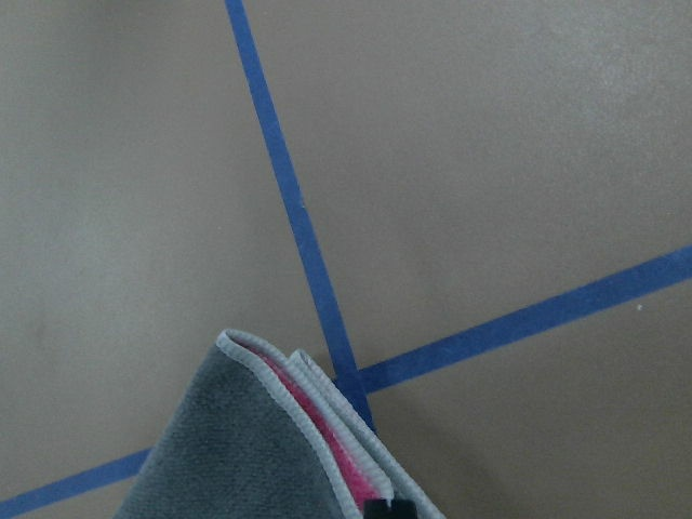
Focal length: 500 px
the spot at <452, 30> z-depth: 218 millimetres
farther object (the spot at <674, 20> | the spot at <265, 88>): The spot at <265, 88>
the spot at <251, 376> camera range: 190 millimetres
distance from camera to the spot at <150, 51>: 299 millimetres
